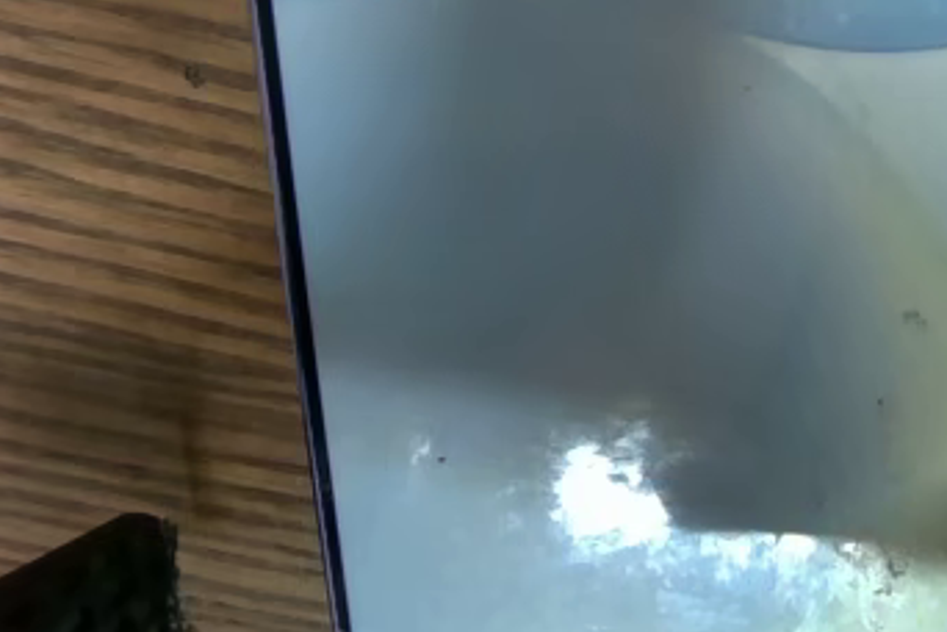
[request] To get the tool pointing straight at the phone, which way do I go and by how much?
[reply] That's 0.008 meters to the right and 0.036 meters up.
